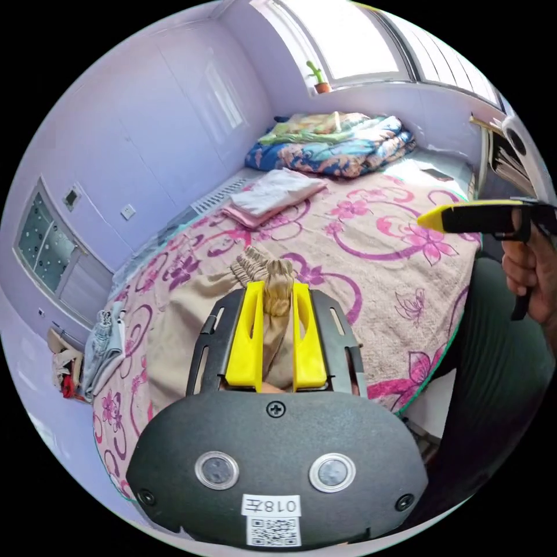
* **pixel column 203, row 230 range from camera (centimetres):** 81
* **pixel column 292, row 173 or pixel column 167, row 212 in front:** pixel column 292, row 173
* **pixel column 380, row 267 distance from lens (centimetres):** 33
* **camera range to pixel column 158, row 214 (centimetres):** 132
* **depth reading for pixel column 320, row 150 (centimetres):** 71
